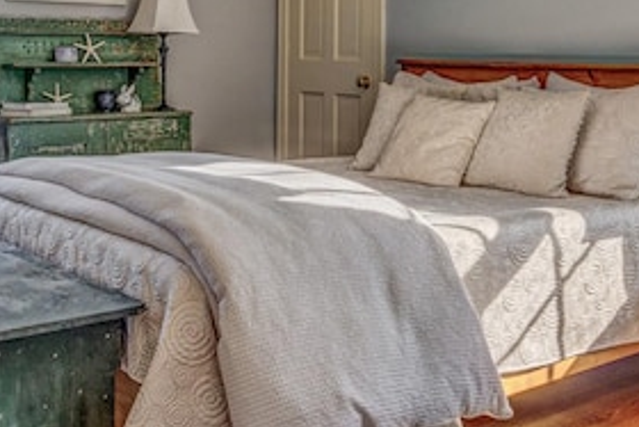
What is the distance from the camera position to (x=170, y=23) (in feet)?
16.1

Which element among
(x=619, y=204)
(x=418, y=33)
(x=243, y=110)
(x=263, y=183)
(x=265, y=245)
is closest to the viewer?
(x=265, y=245)

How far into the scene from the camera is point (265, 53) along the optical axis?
18.7 feet

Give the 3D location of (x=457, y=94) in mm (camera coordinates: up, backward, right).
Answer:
(508, -4006, 584)

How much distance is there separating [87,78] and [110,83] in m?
0.15

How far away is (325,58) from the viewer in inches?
212

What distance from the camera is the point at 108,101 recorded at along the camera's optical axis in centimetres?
497

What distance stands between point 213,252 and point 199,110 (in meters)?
3.43

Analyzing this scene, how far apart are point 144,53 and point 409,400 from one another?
3.36 meters

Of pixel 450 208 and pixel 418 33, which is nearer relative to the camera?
pixel 450 208

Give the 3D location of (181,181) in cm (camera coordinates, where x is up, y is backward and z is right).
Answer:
(9, -265, -39)

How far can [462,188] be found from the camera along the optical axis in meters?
3.57

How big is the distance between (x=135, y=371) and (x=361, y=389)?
20.7 inches

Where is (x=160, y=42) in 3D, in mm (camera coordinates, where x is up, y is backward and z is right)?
(966, -5206, -897)

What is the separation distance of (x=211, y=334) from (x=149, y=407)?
20 cm

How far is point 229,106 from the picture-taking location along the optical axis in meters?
5.58

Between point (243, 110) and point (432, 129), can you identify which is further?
point (243, 110)

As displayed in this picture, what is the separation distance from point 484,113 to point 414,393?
1.67 metres

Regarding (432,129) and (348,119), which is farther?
(348,119)

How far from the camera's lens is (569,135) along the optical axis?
3.44m

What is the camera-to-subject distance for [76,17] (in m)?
4.90

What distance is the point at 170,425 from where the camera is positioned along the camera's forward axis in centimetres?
204

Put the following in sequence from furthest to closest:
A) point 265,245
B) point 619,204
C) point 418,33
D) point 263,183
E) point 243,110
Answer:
1. point 243,110
2. point 418,33
3. point 619,204
4. point 263,183
5. point 265,245
